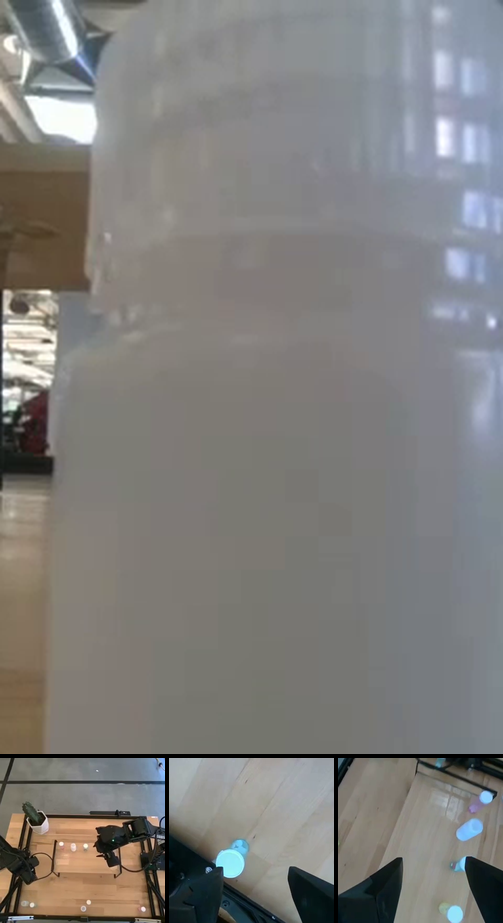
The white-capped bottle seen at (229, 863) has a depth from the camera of 15 cm.
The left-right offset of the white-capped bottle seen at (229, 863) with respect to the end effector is 2 cm left.
